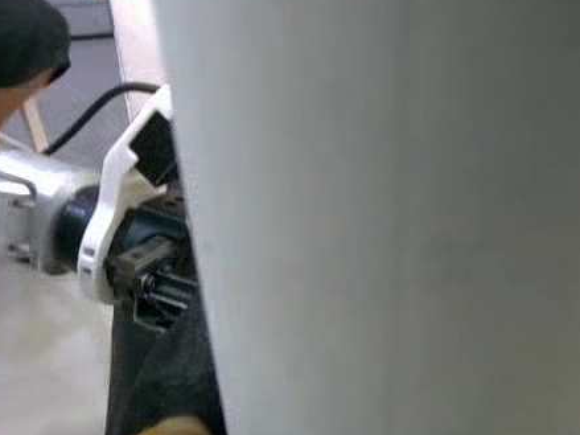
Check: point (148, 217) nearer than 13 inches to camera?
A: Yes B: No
A
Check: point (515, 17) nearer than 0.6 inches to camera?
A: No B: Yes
A
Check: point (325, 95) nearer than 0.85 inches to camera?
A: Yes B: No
B
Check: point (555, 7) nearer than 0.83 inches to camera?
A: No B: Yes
A
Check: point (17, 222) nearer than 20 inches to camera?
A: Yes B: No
A
